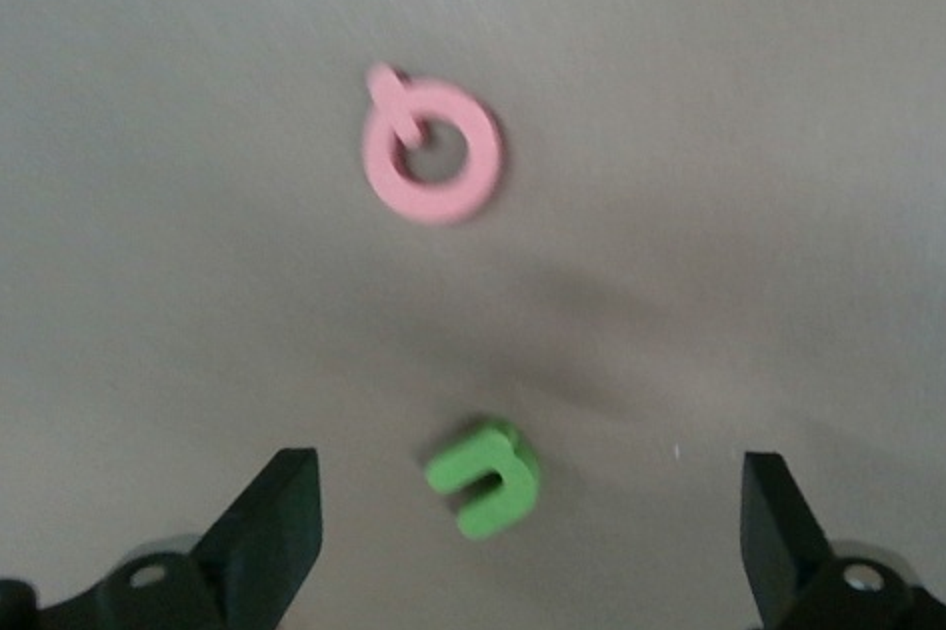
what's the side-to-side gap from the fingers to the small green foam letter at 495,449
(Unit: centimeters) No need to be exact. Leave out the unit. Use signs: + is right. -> -1
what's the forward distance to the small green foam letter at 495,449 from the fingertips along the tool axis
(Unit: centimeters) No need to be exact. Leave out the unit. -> 3
